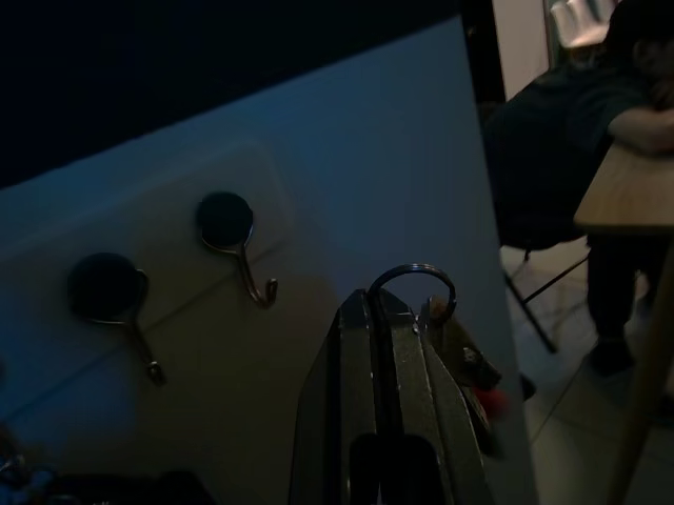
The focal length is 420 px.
Of the surface at (343, 344) and the surface at (493, 371), the one farther from the camera is the surface at (493, 371).
The distance separating the surface at (243, 186) and the surface at (431, 327) is roughly 77 mm.
The camera is separated from the surface at (231, 245) by 135 mm.
In the depth comparison of the surface at (243, 186) and the surface at (431, 327), the closer one is the surface at (431, 327).
